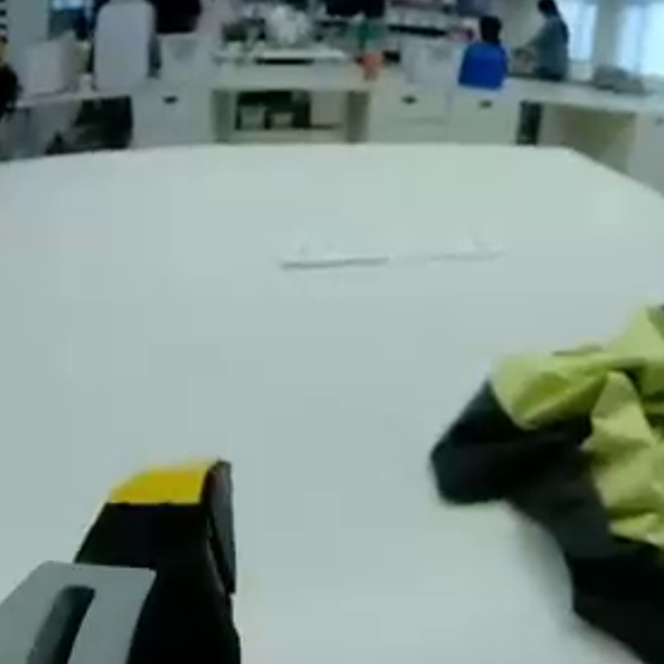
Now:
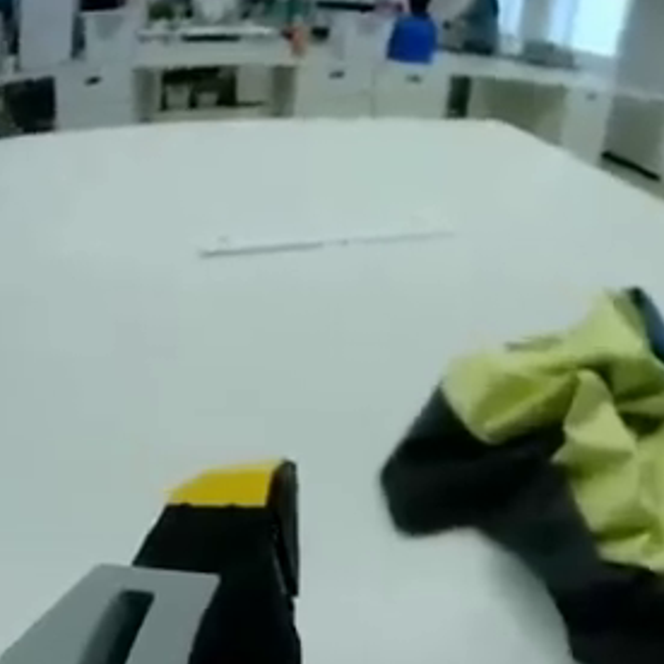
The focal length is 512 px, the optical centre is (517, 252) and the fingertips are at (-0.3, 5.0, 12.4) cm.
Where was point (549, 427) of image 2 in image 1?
[578, 418]
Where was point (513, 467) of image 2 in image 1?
[541, 450]
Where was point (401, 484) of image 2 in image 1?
[450, 461]
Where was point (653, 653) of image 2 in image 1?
[654, 623]
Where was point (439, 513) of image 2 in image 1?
[479, 487]
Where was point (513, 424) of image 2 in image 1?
[547, 414]
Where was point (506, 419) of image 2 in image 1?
[541, 410]
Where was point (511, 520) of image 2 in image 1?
[538, 496]
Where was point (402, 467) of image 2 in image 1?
[452, 447]
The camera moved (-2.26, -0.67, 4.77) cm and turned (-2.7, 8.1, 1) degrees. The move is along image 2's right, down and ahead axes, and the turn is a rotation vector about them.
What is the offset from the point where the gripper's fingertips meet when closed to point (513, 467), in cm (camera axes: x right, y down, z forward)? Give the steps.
Same point in image 1: (541, 450)
Lens distortion: large, but it mostly cancels out here
Corrected for the turn = (541, 450) rotated by (2.7, -8.1, -1) degrees = (472, 423)
Shift in y = 423 − 467 = -44 px
Pixels from centre = 423 − 252 = 171 px
Depth = (focal length × move down − pixels from centre × move ahead) ÷ shift = (512 × (-0.67) − 171 × 4.77) ÷ (-44) = (-343.04 − 815.67) ÷ (-44) = -1158.71 ÷ (-44) = 26.3 cm
Right of the camera ≈ -0.2 cm
Down from the camera ≈ 11.9 cm
Offset = (right, down, depth) − fingertips = (-0.2, 11.9, 26.3) − (-0.3, 5.0, 12.4) = (0.1, 6.9, 13.9) cm
Between the fingers? no
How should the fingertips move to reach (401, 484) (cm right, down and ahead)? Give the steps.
Same point in image 1: (450, 461)
Lens distortion: too large to triangulate
Depth by eye ≈ 25.9 cm
Right of the camera ≈ -6.5 cm
Down from the camera ≈ 13.0 cm
Offset = (right, down, depth) − fingertips = (-6.5, 13.0, 25.9) − (-0.3, 5.0, 12.4) = (-6.2, 8.0, 13.5) cm
Between the fingers? no
